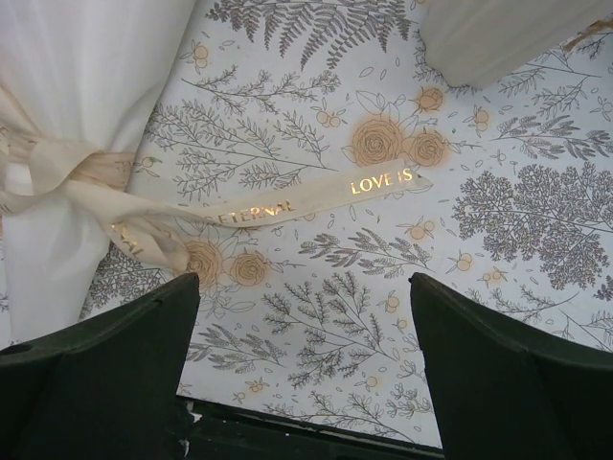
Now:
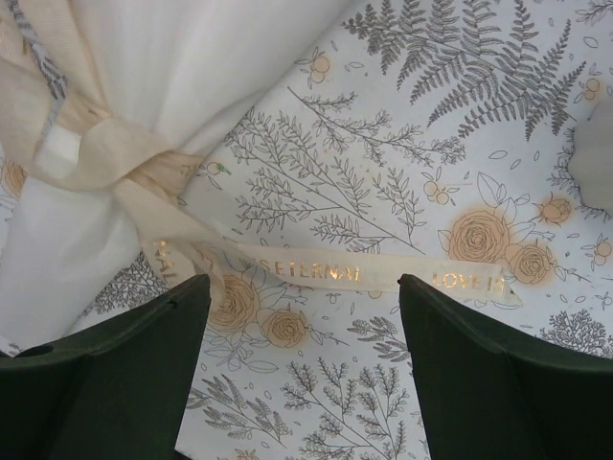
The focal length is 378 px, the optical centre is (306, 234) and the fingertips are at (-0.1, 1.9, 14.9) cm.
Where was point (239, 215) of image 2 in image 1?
[180, 191]
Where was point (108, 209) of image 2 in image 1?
[70, 211]
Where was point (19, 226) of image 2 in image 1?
[9, 250]
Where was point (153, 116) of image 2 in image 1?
[78, 129]
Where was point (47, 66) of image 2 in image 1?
out of view
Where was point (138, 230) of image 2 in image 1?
[98, 221]
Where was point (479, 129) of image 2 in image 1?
[343, 57]
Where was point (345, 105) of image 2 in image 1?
[231, 77]
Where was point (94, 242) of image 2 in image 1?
[69, 242]
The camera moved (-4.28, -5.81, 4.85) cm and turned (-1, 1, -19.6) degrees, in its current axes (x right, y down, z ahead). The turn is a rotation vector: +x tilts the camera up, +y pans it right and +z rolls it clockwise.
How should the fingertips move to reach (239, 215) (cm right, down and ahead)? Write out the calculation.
In image 1: (180, 191)
Lens distortion: small
With the camera's turn undone = (180, 191) rotated by (1, -1, 19.6) degrees = (195, 143)
Parallax in y = 143 - 215 = -72 px
Pixels from centre = 143 - 234 = -91 px
Depth = (focal length * move down - pixels from centre * move ahead) / parallax = (378 * (-5.81) - (-91) * 4.85) / (-72) = (-2196.18 - (-441.35)) / (-72) = -1754.83 / (-72) = 24.4 cm
Right of the camera = (x - centre x) * depth / focal length = (239 - 306) * 24.4 / 378 = -4.3 cm
Down from the camera = (y - centre y) * depth / focal length = (215 - 234) * 24.4 / 378 = -1.2 cm
Offset = (right, down, depth) - fingertips = (-4.3, -1.2, 24.4) - (-0.1, 1.9, 14.9) = (-4.2, -3.1, 9.5) cm
Is that point where the fingertips would close? no
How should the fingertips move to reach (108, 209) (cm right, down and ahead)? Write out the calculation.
In image 1: (70, 211)
Lens distortion: small
With the camera's turn undone = (70, 211) rotated by (1, -1, 19.6) degrees = (83, 124)
Parallax in y = 124 - 209 = -85 px
Pixels from centre = 124 - 234 = -110 px
Depth = (focal length * move down - pixels from centre * move ahead) / parallax = (378 * (-5.81) - (-110) * 4.85) / (-85) = (-2196.18 - (-533.5)) / (-85) = -1662.68 / (-85) = 19.6 cm
Right of the camera = (x - centre x) * depth / focal length = (108 - 306) * 19.6 / 378 = -10.3 cm
Down from the camera = (y - centre y) * depth / focal length = (209 - 234) * 19.6 / 378 = -1.3 cm
Offset = (right, down, depth) - fingertips = (-10.3, -1.3, 19.6) - (-0.1, 1.9, 14.9) = (-10.2, -3.2, 4.7) cm
Is that point where the fingertips would close? no
